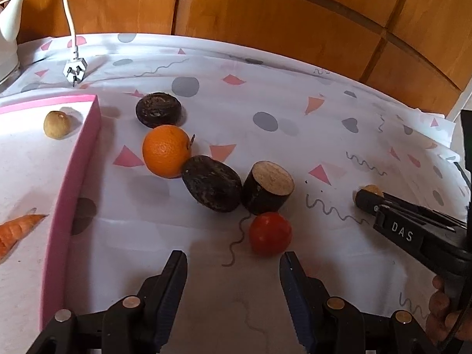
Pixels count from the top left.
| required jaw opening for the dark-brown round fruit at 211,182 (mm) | 44 |
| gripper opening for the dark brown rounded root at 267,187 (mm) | 32 |
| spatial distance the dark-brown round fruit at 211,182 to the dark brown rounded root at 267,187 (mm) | 41 |
